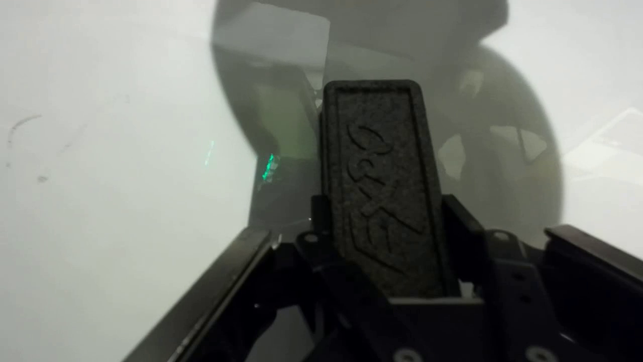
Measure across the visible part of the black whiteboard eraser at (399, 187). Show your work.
Actual span: about 4.7 cm
Edge pixels: (329, 200), (438, 180)
Apparent span = sqrt((438 - 329)^2 + (200 - 180)^2) = 111 px
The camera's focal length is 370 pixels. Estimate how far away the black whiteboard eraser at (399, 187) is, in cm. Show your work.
Distance = focal length * actual span / apparent span = 370 * 4.7 / 111 = 15.7 cm
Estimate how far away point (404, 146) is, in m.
0.164
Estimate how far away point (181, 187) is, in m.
0.188
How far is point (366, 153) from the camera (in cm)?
16.1
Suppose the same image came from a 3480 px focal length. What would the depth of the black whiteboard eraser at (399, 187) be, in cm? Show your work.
Distance = focal length * actual span / apparent span = 3480 * 4.7 / 111 = 147.4 cm
